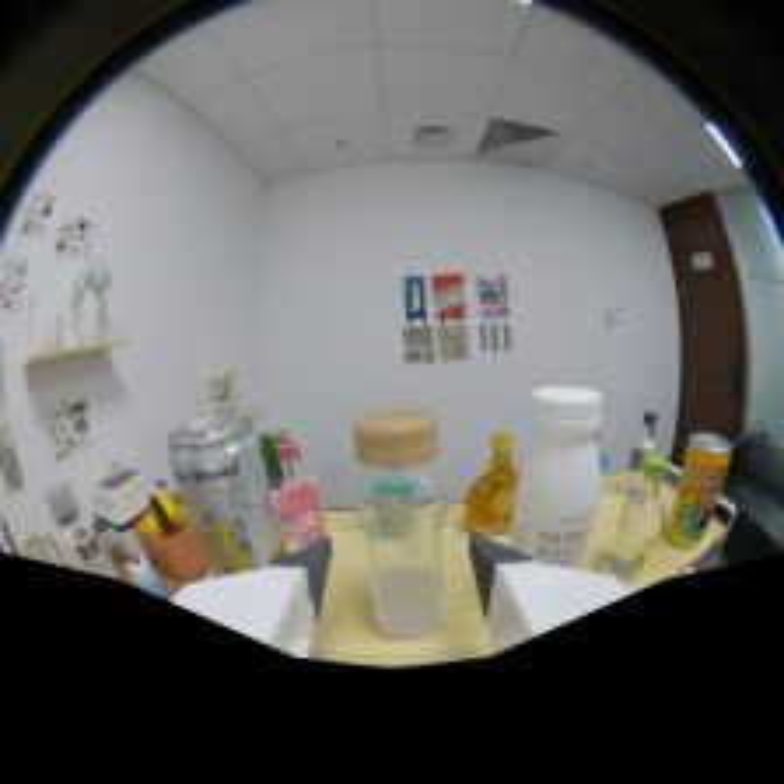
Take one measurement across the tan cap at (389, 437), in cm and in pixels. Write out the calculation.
True size ≈ 3.5 cm
Edge pixels: (355, 437), (435, 437)
Size in pixels = 435 - 355 = 80 px
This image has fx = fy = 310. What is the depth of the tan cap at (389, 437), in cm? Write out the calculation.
Depth = focal length · true size / size in pixels = 310 · 3.5 / 80 = 13.6 cm
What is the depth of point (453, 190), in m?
1.739
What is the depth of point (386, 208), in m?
1.782
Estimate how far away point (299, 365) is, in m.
1.978
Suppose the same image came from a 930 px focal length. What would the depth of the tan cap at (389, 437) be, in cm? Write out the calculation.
Depth = focal length · true size / size in pixels = 930 · 3.5 / 80 = 40.7 cm
